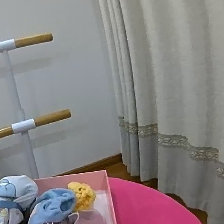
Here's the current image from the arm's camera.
Relative to the camera, the surface at (140, 166) sits at a depth of 1.73 m.
Comparing how far the surface at (10, 223) and the surface at (91, 3) are from the camera, the farther is the surface at (91, 3).
The distance from the camera to the surface at (186, 14) is 1.07 m.
Of the surface at (113, 150) and the surface at (133, 157), nearest the camera position is the surface at (133, 157).
The distance from the camera to the surface at (77, 151) is 1.97 m.
